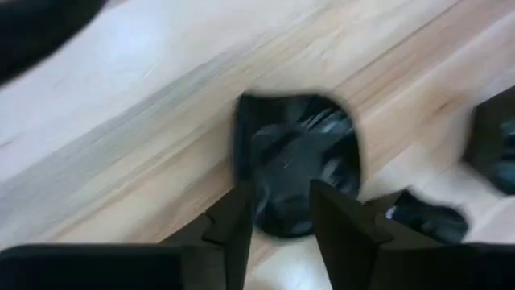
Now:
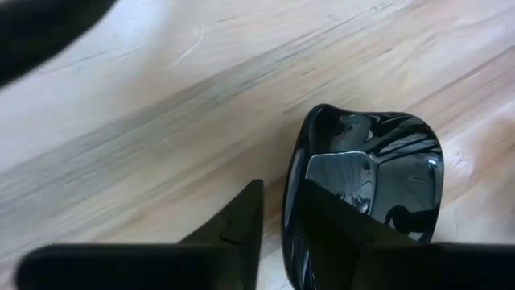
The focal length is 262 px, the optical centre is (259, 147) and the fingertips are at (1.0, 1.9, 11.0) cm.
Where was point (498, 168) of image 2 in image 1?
[430, 128]
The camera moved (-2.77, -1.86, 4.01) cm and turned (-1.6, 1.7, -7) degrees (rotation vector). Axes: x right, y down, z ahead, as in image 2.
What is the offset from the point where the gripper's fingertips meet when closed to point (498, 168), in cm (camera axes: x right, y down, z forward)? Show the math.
Same point in image 1: (430, 128)
Lens distortion: small
Without the rotation = (430, 128) rotated by (1.6, -1.7, 7) degrees = (421, 141)
Shift in x = 421 - 498 = -77 px
Pixels from centre = 421 - 259 = 162 px
Depth = (focal length × move right - pixels from centre × move ahead) / shift = (262 × (-2.77) - 162 × 4.01) / (-77) = (-725.74 - 649.62) / (-77) = -1375.36 / (-77) = 17.9 cm
Right of the camera ≈ 16.6 cm
Down from the camera ≈ 1.5 cm
From the fingertips = (right, down, depth) - fingertips = (16.6, 1.5, 17.9) - (1.0, 1.9, 11.0) = (15.6, -0.4, 6.9) cm
Would closing now pinch that exact spot? no
